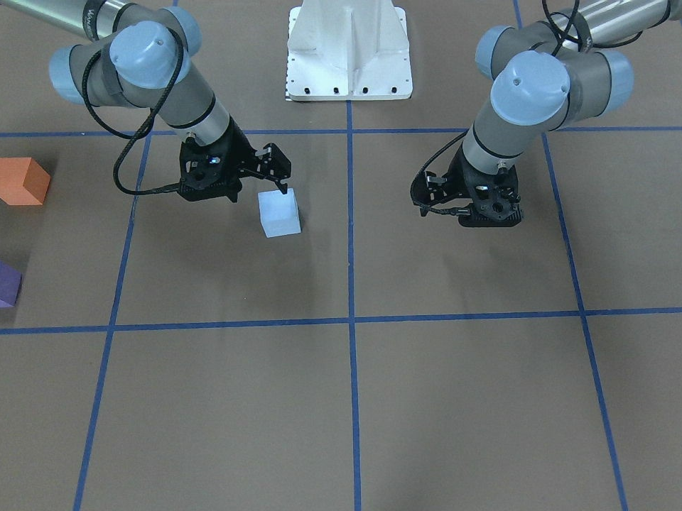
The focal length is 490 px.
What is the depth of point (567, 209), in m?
0.95
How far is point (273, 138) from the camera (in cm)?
98.0
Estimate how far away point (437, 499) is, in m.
0.73
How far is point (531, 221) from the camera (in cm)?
92.9
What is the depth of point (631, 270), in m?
0.89
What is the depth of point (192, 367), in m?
0.79
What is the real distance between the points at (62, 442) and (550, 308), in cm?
80.3
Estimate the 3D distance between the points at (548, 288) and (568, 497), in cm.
33.7
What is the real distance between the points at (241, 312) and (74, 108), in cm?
57.2
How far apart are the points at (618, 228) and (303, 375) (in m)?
0.64
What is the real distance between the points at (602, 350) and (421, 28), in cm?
79.9
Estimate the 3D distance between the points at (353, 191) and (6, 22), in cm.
86.3
